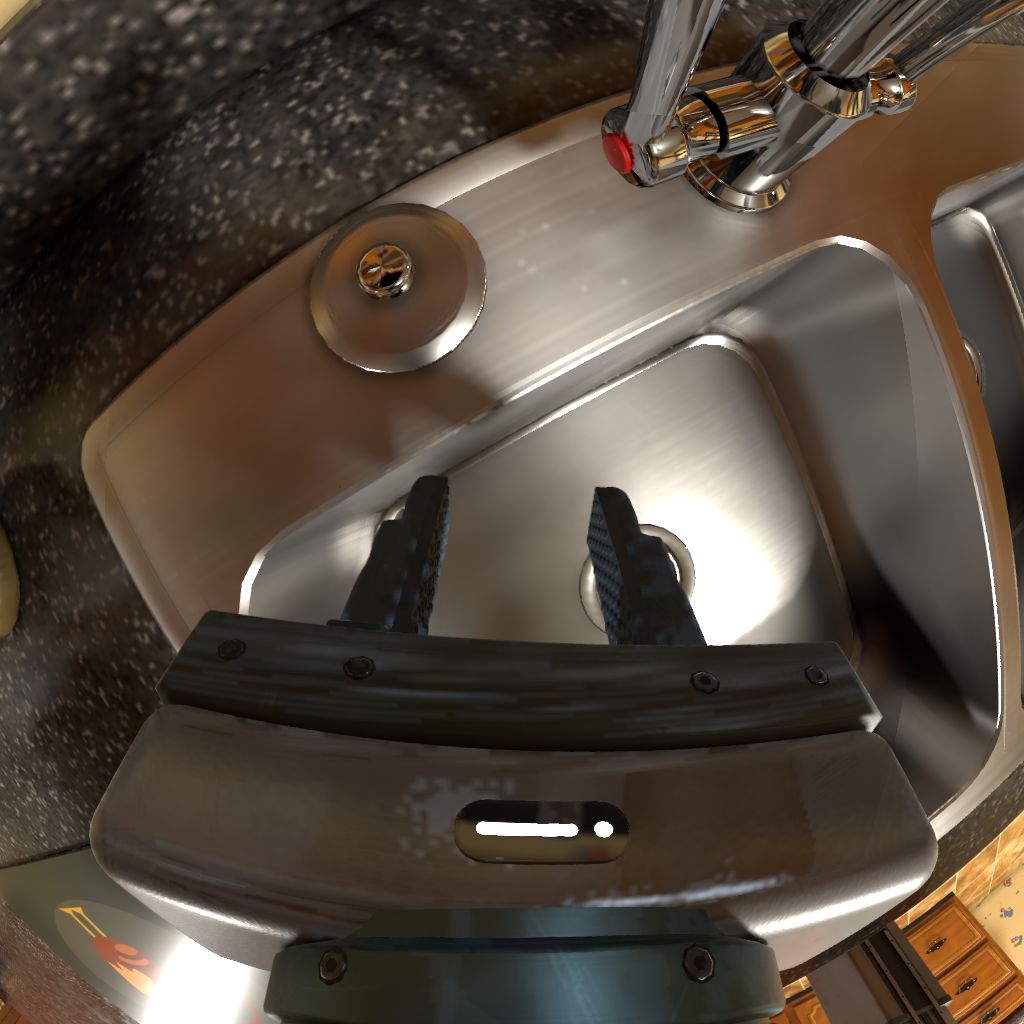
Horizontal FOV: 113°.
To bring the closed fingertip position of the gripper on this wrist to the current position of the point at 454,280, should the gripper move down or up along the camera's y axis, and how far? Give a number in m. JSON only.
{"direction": "up", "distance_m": 0.082}

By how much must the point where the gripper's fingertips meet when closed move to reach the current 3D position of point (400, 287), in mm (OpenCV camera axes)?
(-39, -73, -8)

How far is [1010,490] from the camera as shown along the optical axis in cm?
37.3

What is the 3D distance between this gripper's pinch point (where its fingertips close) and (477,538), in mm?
209

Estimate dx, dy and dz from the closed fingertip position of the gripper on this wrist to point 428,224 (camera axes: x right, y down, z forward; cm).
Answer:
(-3.3, -10.5, 0.5)

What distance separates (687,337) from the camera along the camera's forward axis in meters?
0.344

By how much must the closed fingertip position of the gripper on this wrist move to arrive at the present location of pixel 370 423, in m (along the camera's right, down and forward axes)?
(-0.055, -0.032, 0.023)

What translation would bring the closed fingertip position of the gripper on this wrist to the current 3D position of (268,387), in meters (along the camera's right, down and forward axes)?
(-0.098, -0.048, 0.020)

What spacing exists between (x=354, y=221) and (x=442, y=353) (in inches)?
2.53

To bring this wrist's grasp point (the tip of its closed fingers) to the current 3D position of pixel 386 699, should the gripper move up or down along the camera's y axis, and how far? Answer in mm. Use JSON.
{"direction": "down", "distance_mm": 26}

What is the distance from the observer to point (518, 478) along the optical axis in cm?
36.4

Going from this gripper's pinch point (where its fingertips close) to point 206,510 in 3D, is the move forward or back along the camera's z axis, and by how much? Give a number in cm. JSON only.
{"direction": "forward", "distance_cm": 2.7}

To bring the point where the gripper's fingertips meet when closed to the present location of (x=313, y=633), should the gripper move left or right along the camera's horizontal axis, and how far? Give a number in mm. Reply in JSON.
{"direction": "left", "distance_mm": 33}

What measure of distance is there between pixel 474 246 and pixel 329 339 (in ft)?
0.208

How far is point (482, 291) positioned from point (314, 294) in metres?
0.064

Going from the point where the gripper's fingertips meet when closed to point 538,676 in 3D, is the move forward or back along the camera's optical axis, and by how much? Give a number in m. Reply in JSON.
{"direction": "back", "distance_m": 0.093}

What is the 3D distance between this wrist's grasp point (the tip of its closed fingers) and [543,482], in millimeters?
203

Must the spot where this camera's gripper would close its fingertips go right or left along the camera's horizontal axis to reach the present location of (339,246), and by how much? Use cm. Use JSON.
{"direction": "left", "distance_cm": 6.7}

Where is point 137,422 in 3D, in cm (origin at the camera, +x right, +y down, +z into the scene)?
(-16.5, -3.9, 18.4)

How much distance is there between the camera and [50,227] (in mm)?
157
